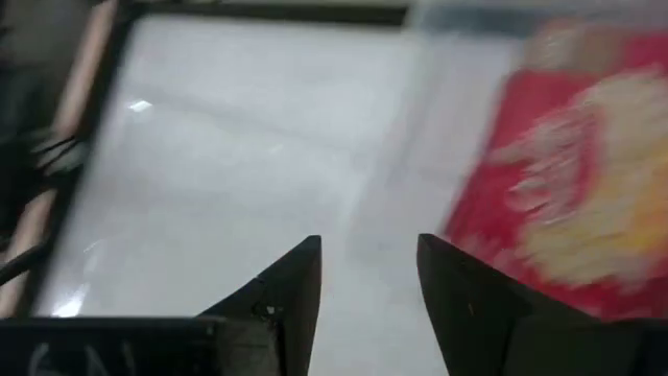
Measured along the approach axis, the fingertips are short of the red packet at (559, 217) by 7cm.
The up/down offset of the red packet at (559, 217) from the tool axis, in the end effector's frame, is 2cm down.
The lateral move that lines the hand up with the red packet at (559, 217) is 11cm to the right.
